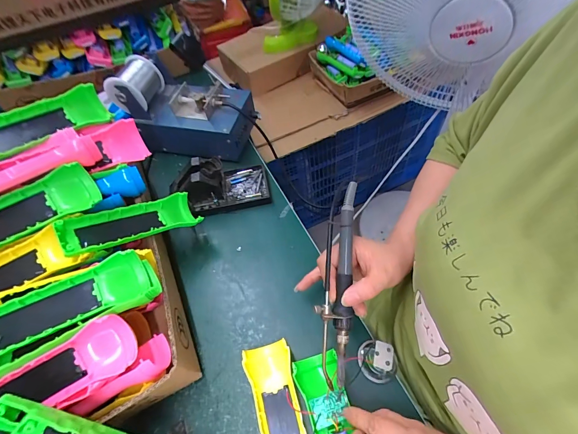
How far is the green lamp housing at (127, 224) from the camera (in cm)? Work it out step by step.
Opposite edges: (58, 240), (189, 210)
True size ≈ 16.3 cm
Size in pixels = √((189 - 58)² + (240 - 210)²) = 134 px
Focal length ≈ 290 px
Depth = focal length · true size / size in pixels = 290 · 16.3 / 134 = 35.3 cm
